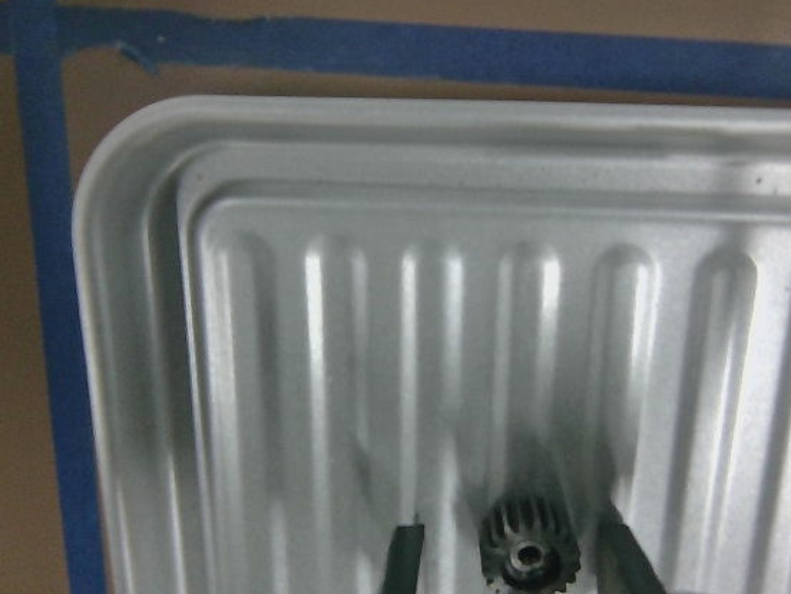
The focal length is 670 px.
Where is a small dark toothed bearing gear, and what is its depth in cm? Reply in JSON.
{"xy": [530, 553], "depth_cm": 14.8}
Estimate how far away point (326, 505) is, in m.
0.15
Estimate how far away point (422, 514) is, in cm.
15.4
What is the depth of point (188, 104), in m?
0.12
